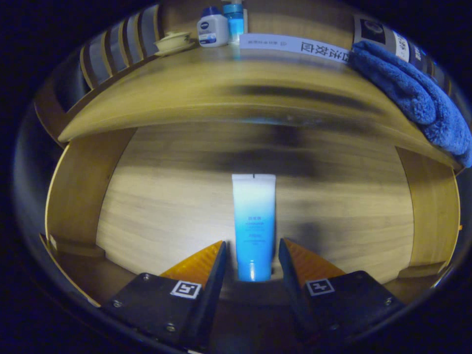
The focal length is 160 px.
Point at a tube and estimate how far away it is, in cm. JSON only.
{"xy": [253, 221], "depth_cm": 14.4}
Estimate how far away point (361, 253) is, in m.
0.138
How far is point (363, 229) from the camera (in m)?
0.149
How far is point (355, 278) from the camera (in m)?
0.062
